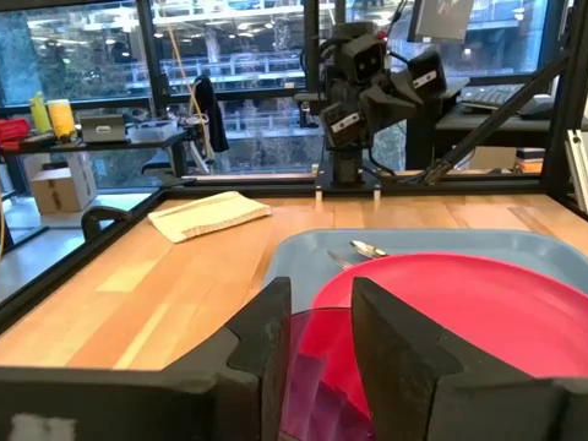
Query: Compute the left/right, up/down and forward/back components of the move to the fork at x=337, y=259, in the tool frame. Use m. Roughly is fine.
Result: Right 0.06 meters, down 0.17 meters, forward 0.39 meters.
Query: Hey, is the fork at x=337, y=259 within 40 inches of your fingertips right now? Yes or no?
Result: yes
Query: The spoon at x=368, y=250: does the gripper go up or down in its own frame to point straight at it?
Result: Down.
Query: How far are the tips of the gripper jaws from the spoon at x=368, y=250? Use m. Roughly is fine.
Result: 0.44 meters.
